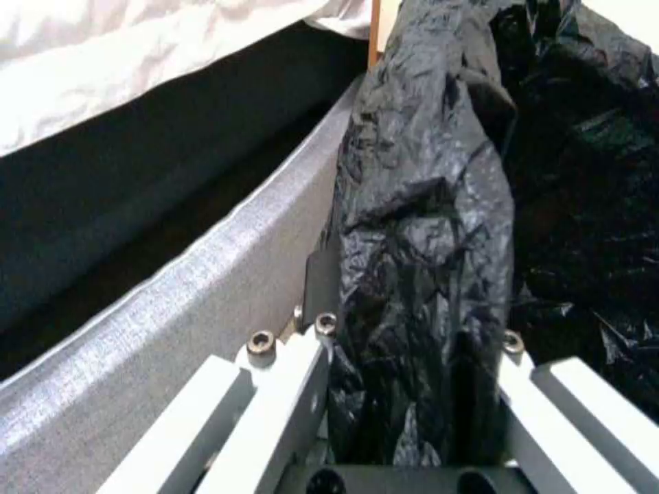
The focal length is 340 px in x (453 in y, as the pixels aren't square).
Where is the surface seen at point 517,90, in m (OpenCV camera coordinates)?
(0.090, -0.055, 0.157)

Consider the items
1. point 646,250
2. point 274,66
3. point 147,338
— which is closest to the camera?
point 646,250

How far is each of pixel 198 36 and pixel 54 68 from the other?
109 mm

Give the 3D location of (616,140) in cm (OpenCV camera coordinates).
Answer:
(13.9, -3.8, 15.8)

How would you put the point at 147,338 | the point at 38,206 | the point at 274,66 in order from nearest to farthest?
the point at 38,206 → the point at 147,338 → the point at 274,66

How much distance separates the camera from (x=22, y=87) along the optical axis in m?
0.196

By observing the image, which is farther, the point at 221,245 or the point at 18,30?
the point at 221,245

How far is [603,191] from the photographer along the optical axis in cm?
17.3

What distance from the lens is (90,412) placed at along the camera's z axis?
10.88 inches

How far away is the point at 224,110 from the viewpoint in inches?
14.49

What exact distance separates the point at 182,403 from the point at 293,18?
13.07 inches

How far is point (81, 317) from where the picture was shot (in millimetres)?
292

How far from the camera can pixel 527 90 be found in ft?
0.515

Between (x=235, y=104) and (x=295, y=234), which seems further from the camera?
(x=295, y=234)

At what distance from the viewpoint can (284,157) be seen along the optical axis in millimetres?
471

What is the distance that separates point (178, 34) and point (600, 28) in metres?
0.272

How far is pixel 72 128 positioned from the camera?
25.4 cm

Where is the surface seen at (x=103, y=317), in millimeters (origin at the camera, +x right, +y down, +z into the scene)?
(-201, 48, 298)

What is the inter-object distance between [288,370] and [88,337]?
28.2 centimetres

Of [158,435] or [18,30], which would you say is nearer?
[158,435]

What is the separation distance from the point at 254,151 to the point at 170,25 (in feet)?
0.563

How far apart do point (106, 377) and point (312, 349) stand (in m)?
0.267

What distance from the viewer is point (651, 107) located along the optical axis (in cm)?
14.4
